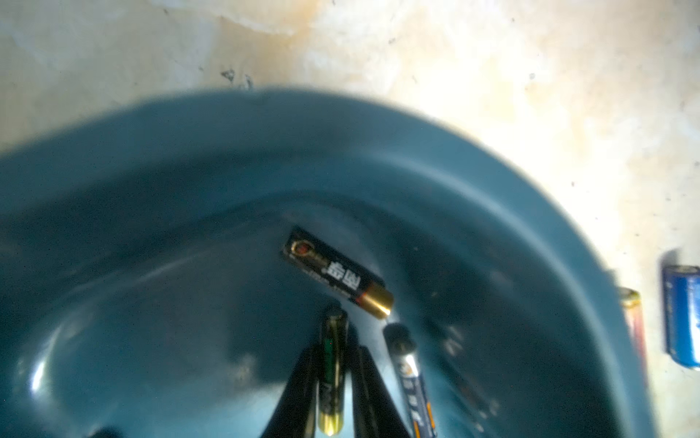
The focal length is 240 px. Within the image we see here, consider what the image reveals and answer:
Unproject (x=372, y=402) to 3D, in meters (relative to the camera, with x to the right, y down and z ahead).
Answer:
(0.009, 0.049, 0.070)

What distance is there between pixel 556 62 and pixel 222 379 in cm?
16.2

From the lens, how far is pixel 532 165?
3.69 inches

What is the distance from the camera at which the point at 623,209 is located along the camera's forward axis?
9.9 centimetres

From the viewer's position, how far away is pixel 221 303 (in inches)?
3.32

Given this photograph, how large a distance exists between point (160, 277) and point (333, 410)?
75 mm

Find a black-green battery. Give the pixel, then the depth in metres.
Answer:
(332, 371), 0.087 metres

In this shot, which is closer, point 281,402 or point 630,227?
point 281,402

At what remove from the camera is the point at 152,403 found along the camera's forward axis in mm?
85

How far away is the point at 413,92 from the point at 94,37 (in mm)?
103

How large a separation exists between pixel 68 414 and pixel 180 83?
0.111 metres

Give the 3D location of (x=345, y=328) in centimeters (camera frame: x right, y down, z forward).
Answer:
(0.1, 3.6, 8.8)

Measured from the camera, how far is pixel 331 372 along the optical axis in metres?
0.087

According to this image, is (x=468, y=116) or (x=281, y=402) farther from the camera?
(x=468, y=116)

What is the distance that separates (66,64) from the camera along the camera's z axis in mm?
76

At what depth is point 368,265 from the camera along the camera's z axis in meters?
0.089

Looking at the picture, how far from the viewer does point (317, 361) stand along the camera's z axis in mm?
87

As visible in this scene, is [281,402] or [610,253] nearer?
[281,402]
